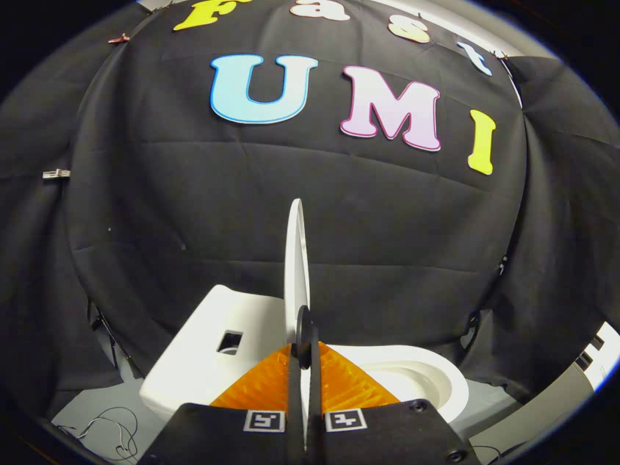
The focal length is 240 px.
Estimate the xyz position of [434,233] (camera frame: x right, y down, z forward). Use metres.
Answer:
(0.451, -0.001, 0.792)

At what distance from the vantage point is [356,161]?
0.692m

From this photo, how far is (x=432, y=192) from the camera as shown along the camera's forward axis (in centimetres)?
75.0

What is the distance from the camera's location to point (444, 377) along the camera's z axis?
0.446 metres

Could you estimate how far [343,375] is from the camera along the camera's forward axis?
0.095 m

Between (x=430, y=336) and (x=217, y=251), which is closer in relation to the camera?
(x=217, y=251)

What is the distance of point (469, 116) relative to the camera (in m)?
0.679

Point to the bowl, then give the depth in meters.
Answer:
(417,380), 0.510 meters

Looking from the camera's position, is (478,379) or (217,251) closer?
(217,251)

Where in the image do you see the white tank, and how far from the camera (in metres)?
(204, 344), 0.313 metres

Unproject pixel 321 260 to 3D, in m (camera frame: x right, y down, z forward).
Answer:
(0.036, 0.100, 0.751)

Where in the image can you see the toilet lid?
[296, 259]

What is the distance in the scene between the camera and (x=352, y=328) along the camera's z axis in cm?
84.7

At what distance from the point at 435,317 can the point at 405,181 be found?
69.2 centimetres

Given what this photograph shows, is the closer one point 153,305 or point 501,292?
point 153,305

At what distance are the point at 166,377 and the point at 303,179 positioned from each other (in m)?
0.630

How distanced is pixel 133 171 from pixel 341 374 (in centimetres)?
79.3

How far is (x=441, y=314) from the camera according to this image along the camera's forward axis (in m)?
0.910

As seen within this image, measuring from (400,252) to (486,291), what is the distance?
0.629 metres

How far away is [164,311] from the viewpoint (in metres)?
0.718
